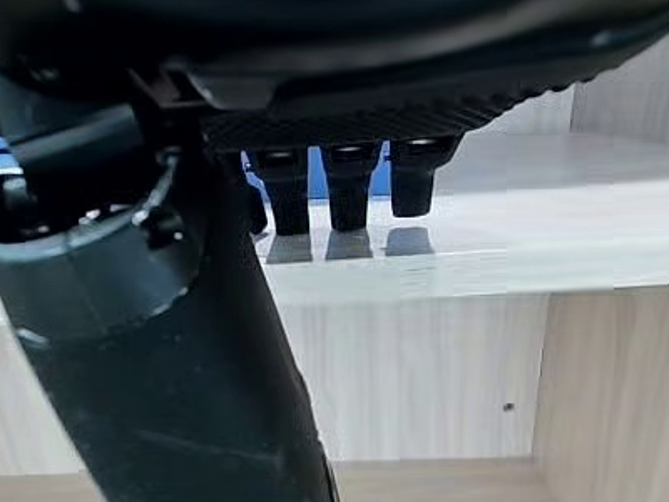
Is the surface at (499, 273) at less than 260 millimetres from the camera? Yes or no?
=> Yes.
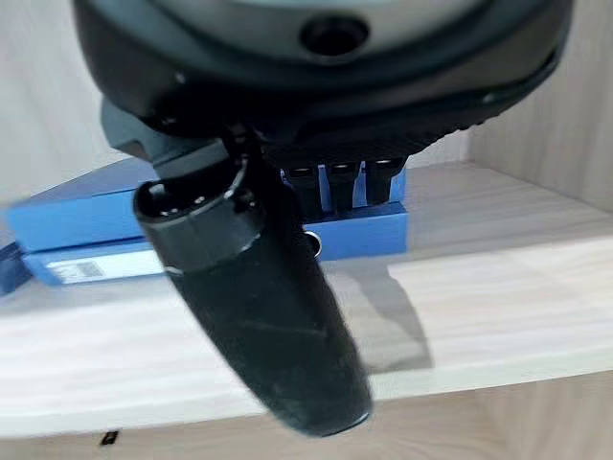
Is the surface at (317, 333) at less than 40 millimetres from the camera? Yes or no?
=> No.
